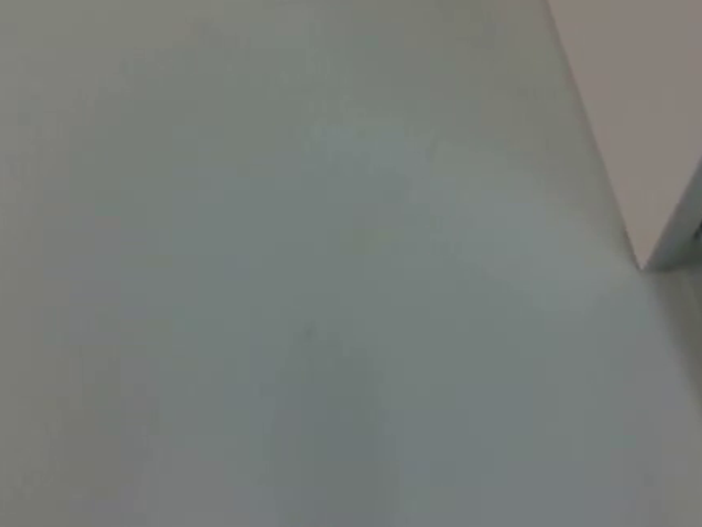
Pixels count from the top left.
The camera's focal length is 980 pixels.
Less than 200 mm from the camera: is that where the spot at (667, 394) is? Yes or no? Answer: No.
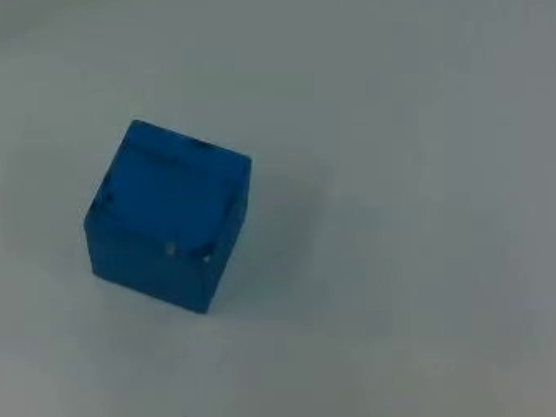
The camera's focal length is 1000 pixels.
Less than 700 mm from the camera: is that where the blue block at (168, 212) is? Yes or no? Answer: Yes.
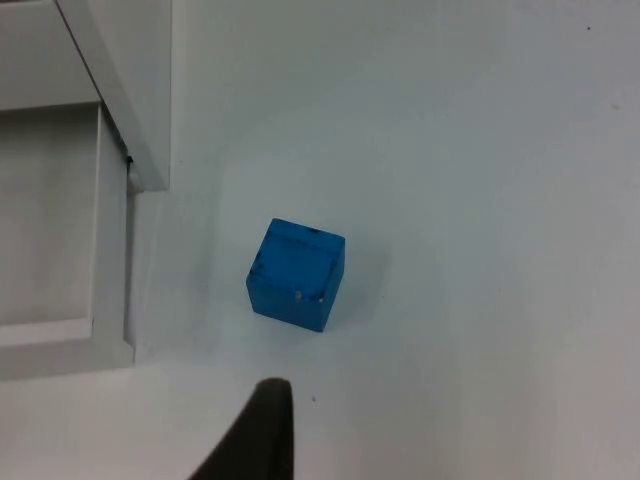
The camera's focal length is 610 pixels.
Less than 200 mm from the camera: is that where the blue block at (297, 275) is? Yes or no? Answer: No.
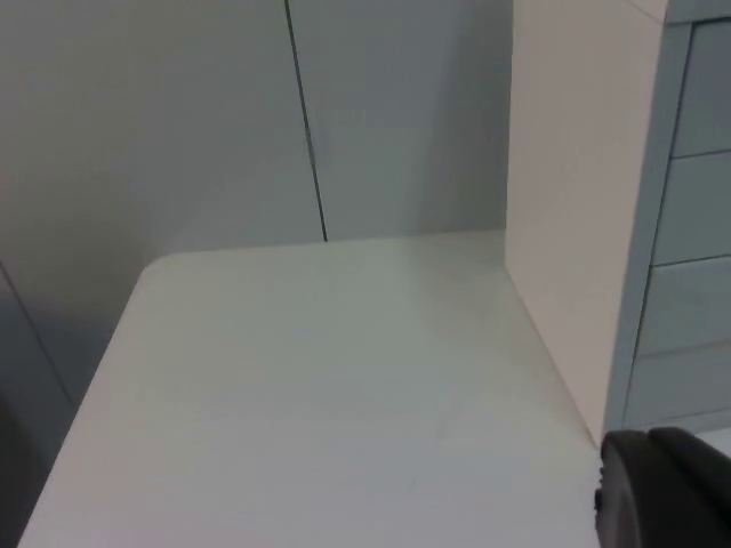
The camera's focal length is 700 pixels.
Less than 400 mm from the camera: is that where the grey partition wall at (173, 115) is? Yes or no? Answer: No.
